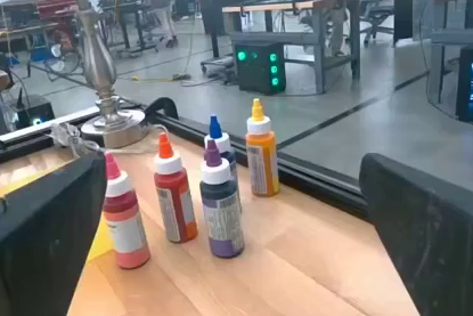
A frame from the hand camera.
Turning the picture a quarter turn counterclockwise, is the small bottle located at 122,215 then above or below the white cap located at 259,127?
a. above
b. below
b. below
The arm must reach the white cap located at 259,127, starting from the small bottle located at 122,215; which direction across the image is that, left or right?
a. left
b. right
b. right
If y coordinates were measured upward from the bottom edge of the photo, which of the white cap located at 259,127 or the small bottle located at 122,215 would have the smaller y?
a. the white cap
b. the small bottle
b. the small bottle
